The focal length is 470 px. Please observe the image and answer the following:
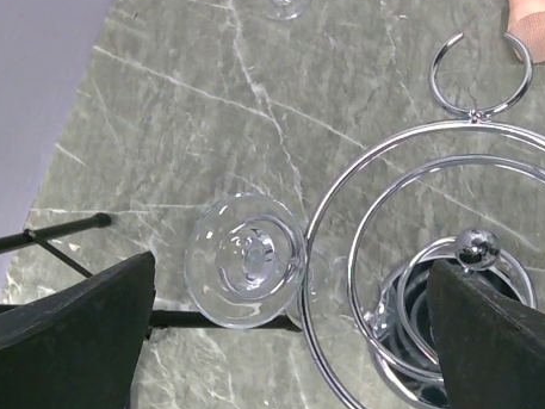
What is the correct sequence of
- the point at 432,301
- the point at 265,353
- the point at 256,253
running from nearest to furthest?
the point at 432,301
the point at 256,253
the point at 265,353

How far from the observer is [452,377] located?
11.7cm

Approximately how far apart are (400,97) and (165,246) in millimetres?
310

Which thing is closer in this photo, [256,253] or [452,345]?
[452,345]

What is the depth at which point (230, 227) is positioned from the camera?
0.250 metres

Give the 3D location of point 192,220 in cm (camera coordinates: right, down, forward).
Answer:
(-9.0, 1.8, 54.0)

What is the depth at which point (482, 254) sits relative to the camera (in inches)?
5.50

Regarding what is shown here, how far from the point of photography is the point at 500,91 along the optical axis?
45.8 centimetres

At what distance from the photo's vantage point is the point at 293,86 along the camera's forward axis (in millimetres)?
546

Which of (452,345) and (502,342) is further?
(452,345)

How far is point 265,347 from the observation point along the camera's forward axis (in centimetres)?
46.8

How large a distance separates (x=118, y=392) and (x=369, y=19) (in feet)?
1.683

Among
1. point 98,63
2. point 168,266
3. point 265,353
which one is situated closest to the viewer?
point 265,353

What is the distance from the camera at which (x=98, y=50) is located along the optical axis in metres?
0.674

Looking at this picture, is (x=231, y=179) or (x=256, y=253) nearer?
(x=256, y=253)

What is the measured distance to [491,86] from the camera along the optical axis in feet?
1.518

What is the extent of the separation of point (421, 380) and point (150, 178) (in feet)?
1.246

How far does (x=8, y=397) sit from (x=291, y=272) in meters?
0.161

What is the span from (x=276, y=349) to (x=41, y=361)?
1.292 feet

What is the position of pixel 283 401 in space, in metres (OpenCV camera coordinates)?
(0.011, 0.190, 0.446)

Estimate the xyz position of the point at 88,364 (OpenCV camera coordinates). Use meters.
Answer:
(-0.042, 0.037, 0.109)

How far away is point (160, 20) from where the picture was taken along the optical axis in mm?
650

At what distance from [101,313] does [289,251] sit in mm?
132
